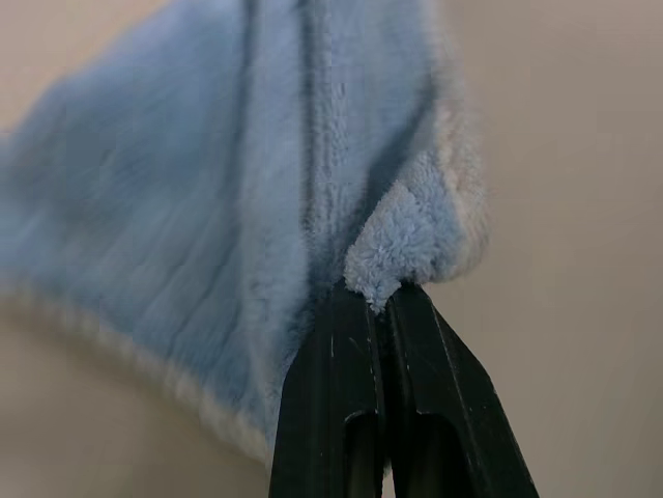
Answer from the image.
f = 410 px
Taking 40 millimeters as the threshold, is the point at (369, 336) beyond it from the camera? yep
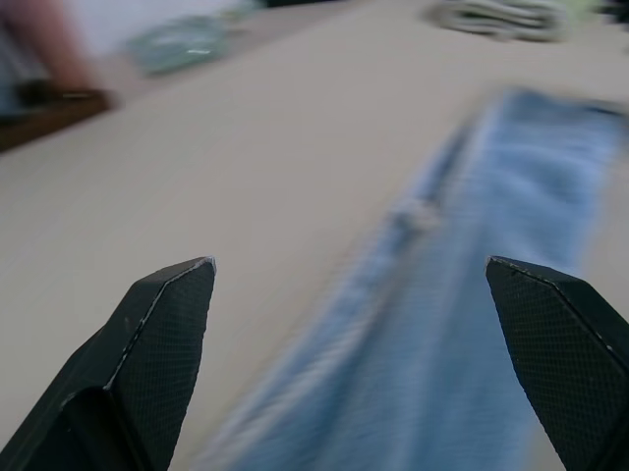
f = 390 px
Taking 51 millimeters as the threshold, is the point at (183, 331) beyond it from the camera? yep
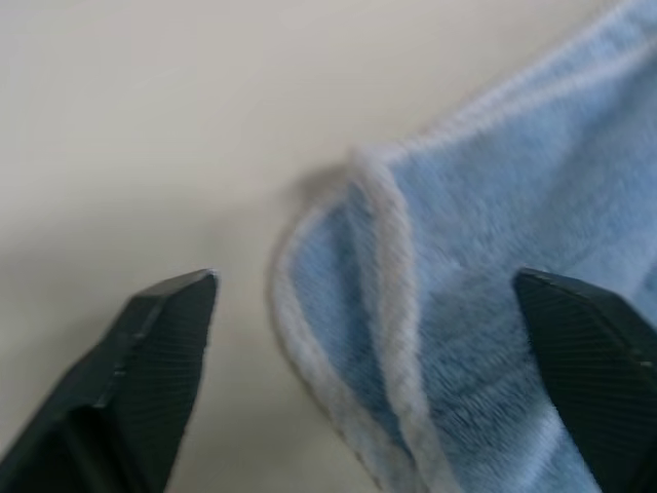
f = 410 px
Taking 300 millimeters as the threshold, is the point at (460, 238) beyond it from the camera? nope
